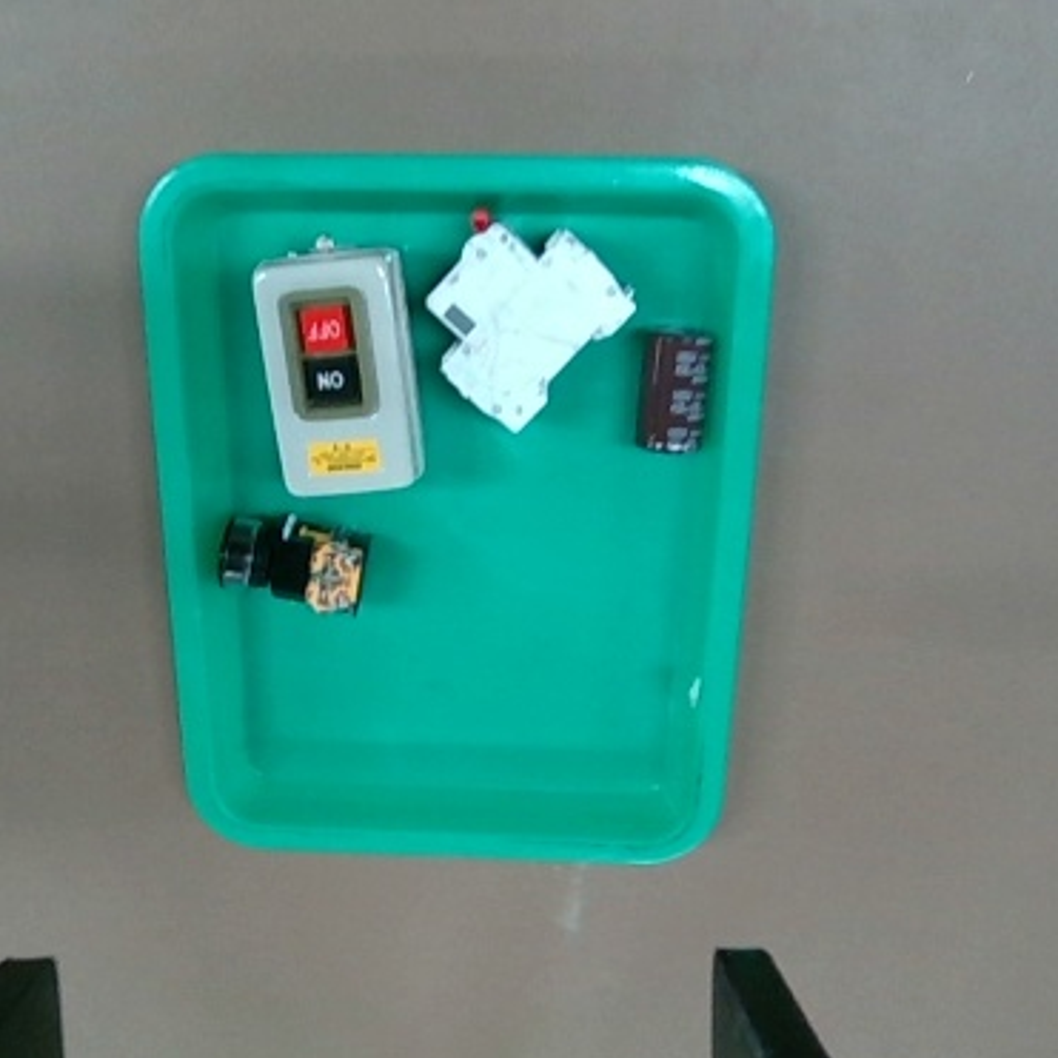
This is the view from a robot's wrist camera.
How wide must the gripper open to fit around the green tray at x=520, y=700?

Somewhere near 26.3 cm.

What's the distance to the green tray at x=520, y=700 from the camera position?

It's 55.2 cm away.

